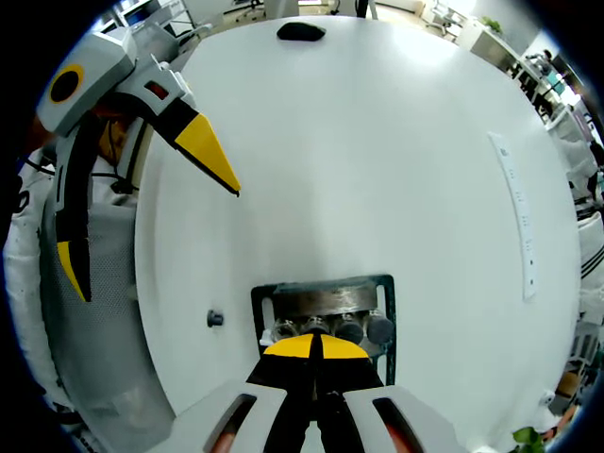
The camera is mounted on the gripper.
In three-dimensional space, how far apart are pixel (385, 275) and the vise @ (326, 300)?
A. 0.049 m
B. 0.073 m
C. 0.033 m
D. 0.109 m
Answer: B.
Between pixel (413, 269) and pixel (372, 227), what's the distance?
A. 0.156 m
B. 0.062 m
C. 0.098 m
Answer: B.
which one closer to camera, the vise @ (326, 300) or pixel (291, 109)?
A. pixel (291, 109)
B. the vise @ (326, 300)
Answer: B.
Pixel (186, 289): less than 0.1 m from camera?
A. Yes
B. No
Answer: B.
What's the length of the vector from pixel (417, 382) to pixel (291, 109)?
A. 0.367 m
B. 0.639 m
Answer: A.
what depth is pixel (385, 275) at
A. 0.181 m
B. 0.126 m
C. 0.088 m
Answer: A.
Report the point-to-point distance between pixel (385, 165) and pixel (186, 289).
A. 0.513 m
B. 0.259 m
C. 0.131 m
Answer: B.
